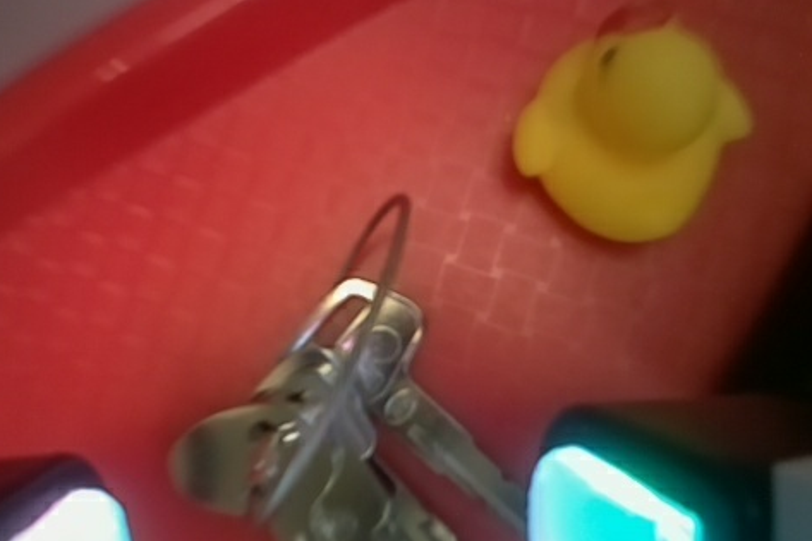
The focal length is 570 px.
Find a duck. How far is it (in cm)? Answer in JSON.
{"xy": [625, 127], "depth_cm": 7.8}
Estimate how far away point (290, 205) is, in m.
0.11
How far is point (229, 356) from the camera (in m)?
0.11
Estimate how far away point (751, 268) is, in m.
0.09
